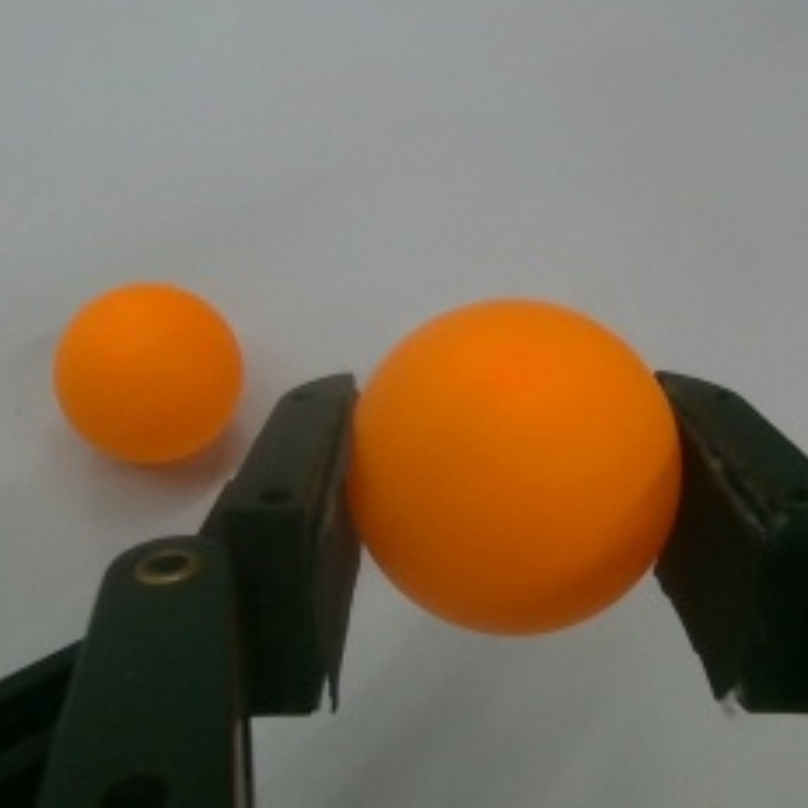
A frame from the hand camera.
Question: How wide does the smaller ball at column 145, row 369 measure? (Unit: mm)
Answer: Just about 38 millimetres.

